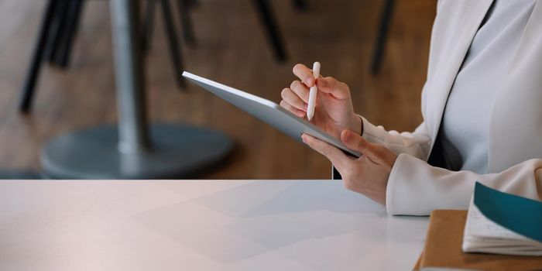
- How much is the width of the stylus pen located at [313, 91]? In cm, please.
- ~1.1 cm
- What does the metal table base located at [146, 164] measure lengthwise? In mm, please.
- ~514 mm
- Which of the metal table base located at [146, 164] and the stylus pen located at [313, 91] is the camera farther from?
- the metal table base
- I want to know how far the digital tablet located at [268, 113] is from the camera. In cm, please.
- ~177.3 cm
